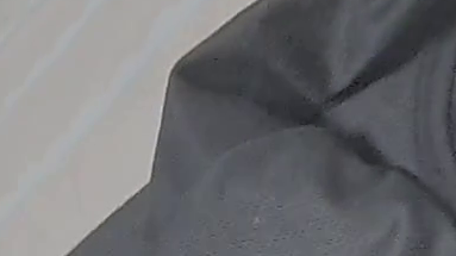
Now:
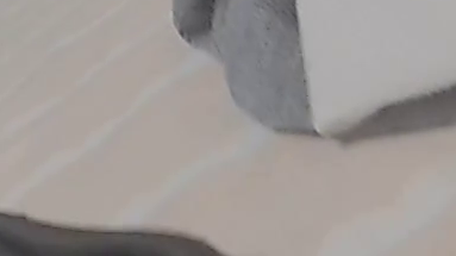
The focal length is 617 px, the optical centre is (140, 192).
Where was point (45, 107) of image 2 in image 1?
out of view
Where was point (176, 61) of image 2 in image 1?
out of view
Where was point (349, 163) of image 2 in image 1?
out of view
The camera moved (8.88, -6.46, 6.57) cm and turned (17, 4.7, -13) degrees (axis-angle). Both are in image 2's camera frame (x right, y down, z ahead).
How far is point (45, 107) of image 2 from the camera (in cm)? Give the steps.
Match in image 1: out of view, so can't triangulate
Depth by eye ~ 35.9 cm
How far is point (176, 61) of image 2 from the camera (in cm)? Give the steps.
Match in image 1: out of view, so can't triangulate
Depth by eye ~ 29.7 cm
